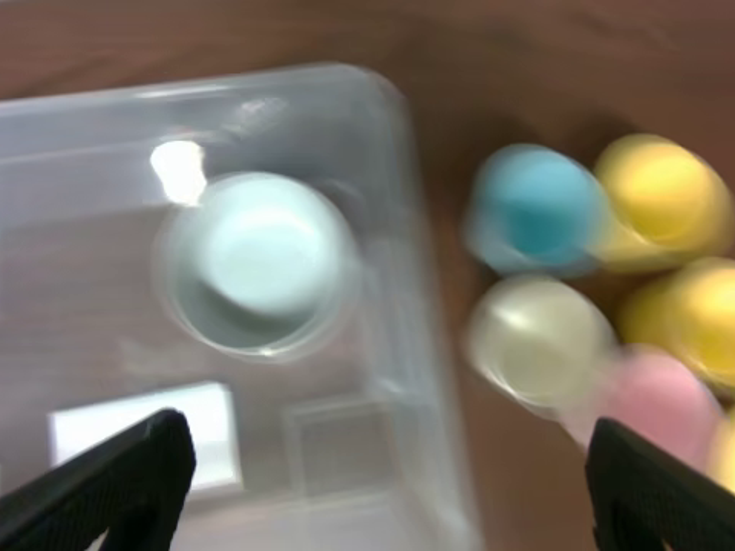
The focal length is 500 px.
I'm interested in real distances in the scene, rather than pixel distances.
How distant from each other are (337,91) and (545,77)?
237 millimetres

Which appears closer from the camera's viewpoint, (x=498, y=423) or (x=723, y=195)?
(x=498, y=423)

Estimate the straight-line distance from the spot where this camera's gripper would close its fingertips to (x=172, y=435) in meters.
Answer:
0.039

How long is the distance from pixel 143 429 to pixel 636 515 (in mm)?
80

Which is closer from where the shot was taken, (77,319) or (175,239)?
(175,239)

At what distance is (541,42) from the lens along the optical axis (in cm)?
43.8

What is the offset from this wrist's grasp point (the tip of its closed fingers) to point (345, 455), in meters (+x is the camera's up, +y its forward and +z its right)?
(-0.097, 0.269, -0.019)

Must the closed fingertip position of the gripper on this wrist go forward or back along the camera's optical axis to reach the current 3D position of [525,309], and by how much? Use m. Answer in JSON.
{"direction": "forward", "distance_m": 0.218}

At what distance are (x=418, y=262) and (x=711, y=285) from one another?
204 mm

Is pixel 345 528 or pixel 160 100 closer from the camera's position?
pixel 160 100

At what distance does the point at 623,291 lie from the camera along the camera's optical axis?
0.395 m

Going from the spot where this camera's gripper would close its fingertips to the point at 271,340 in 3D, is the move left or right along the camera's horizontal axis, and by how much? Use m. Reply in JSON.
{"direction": "left", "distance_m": 0.067}

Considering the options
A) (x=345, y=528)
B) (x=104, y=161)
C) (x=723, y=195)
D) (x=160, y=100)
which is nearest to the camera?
(x=160, y=100)

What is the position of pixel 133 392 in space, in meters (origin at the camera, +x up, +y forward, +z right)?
(-0.085, 0.366, -0.170)

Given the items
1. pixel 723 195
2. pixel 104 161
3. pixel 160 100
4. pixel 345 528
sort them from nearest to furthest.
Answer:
pixel 160 100, pixel 104 161, pixel 345 528, pixel 723 195

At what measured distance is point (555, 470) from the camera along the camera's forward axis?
36.8 cm

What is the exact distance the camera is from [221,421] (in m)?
0.365

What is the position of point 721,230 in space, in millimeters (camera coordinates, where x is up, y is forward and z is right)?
(38, 410, 302)

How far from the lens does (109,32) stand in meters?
0.423

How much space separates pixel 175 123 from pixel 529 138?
0.282m

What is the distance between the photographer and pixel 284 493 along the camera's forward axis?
0.358 metres

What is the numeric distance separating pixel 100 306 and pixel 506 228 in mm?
299

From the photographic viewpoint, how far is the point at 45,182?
0.340 metres

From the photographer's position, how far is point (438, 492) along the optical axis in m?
0.362

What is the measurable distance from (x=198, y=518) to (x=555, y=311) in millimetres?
285

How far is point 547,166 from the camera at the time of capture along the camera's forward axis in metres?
0.329

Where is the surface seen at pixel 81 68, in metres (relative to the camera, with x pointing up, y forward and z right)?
(0.172, 0.416, -0.237)
